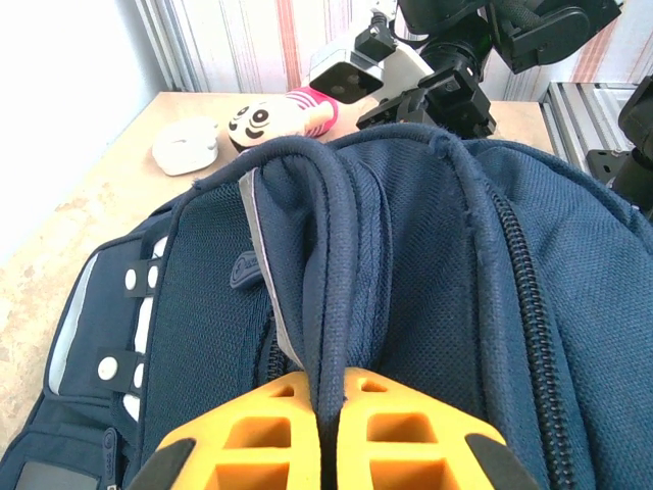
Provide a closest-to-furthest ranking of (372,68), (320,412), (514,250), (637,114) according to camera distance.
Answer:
(320,412)
(514,250)
(372,68)
(637,114)

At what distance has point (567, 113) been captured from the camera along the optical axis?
2.088ft

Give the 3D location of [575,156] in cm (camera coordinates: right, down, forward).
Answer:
(35.6, -12.4, 55.7)

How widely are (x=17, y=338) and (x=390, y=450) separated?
0.515 m

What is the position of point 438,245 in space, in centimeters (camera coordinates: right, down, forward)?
(3.1, 0.0, 10.7)

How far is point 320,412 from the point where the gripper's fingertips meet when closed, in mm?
24

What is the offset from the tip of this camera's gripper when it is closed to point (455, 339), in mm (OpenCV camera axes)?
(30, -12, 2)

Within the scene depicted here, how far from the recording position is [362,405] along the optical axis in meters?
0.072

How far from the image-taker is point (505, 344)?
8.8 centimetres

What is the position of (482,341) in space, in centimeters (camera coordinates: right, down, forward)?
(3.6, 2.2, 9.0)

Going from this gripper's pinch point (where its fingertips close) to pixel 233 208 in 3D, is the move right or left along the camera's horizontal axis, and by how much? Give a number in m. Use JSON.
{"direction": "left", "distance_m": 0.032}

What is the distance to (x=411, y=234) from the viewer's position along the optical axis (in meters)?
0.113

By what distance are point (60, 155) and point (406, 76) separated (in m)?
0.563

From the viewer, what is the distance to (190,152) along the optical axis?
589 mm

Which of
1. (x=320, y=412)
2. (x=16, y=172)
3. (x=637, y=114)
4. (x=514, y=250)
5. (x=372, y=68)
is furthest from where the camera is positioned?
(x=16, y=172)

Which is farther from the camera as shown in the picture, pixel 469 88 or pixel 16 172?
pixel 16 172

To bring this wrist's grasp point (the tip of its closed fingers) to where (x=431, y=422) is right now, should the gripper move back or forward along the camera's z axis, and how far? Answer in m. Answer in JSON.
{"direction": "back", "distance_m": 0.027}

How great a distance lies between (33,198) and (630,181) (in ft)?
2.492

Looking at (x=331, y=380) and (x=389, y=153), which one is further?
(x=389, y=153)

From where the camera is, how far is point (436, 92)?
0.263 m

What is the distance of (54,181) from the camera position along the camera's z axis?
23.44 inches

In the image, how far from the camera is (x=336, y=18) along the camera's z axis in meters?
0.701

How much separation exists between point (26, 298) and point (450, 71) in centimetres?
51.7

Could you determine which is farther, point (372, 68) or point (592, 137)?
point (592, 137)

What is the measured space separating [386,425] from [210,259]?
3.44 inches

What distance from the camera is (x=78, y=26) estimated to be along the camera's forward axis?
613mm

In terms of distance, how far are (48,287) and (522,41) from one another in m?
0.553
